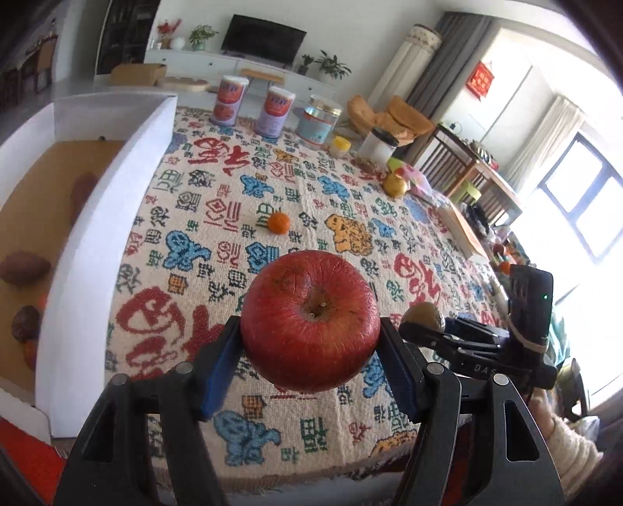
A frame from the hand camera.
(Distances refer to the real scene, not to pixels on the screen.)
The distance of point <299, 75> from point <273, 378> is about 2.897 m.
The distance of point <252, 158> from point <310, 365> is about 0.431 m.
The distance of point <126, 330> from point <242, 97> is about 0.504 m.
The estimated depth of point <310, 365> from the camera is 0.085 m.
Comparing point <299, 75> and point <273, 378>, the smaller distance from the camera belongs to point <273, 378>.
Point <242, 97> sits 0.439 m from the camera.
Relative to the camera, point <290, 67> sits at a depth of 2.099 m.
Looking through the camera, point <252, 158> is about 0.431 m away.
